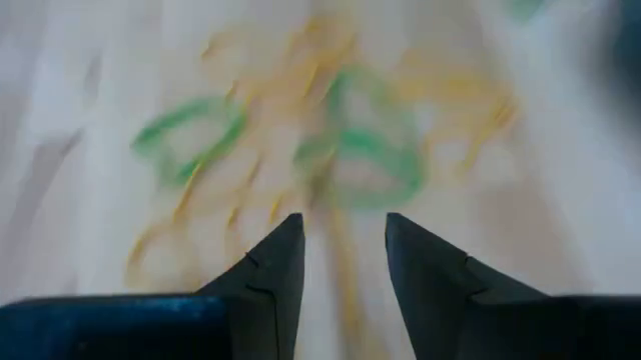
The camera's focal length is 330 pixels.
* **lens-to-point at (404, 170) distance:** 19.1 centimetres.
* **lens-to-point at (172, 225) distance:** 18.3 centimetres.
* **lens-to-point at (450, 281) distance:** 6.6 centimetres.
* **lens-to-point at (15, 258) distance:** 17.9 centimetres.
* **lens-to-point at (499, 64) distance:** 21.6 centimetres.
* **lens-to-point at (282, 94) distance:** 21.2 centimetres.
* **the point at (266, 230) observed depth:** 18.1 centimetres.
